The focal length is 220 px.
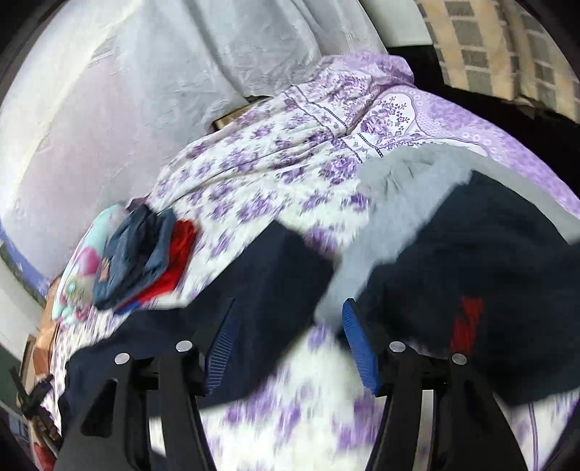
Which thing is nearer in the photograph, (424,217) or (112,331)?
(424,217)

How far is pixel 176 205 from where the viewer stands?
0.52 meters

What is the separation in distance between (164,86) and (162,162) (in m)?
0.25

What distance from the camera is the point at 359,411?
123 millimetres

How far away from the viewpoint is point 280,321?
19.3 centimetres

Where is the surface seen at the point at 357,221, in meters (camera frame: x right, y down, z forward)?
(0.077, -0.029, 0.251)

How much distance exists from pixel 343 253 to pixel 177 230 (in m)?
0.31

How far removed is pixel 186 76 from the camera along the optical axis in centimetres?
41.0

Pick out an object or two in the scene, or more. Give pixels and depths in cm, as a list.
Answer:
- bedsheet [290, 417]: 13.9 cm

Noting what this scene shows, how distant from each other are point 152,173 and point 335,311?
2.385 feet

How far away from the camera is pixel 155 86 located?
41.2 cm

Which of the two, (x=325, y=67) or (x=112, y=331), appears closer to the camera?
(x=112, y=331)

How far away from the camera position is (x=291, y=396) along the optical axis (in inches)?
5.96

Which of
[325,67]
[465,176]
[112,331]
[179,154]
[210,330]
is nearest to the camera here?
[210,330]

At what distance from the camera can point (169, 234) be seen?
1.154 feet

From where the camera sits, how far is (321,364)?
0.533ft

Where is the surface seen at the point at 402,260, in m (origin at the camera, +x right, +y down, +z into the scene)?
(0.088, 0.011, 0.160)

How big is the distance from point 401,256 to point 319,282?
82 millimetres
